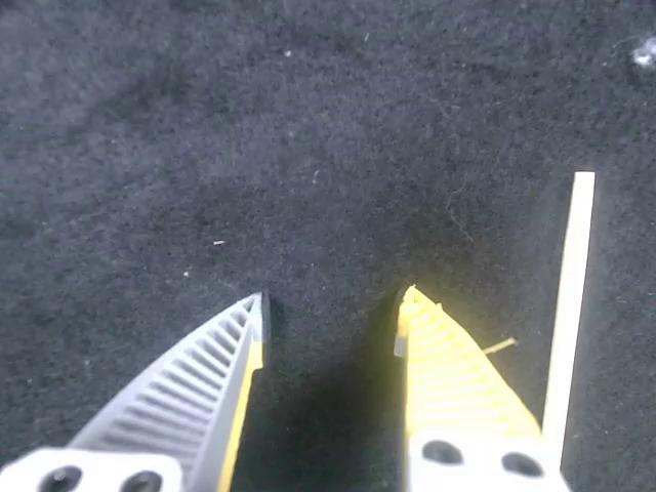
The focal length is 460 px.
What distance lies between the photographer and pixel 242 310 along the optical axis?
12.2 cm

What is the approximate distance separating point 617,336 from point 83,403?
0.179 m

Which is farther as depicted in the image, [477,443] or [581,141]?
[581,141]

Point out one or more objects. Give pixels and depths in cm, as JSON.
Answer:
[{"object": "single stick", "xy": [568, 306], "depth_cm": 16.2}]

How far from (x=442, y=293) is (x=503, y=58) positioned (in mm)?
84

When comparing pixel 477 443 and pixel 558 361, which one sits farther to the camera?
pixel 558 361

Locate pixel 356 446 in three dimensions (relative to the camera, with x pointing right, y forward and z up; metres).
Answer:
(0.009, 0.144, -0.062)

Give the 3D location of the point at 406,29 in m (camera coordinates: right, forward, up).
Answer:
(0.026, 0.156, 0.073)

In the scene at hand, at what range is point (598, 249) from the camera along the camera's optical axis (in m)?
0.165

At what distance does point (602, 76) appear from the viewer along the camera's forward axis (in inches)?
6.50

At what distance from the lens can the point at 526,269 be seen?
0.527ft

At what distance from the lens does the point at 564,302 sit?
0.162 meters

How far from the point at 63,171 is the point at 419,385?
125 mm

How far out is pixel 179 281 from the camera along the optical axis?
0.492 ft

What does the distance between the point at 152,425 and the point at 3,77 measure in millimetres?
125

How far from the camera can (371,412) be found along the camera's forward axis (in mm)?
144

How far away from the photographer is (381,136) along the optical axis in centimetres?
15.5
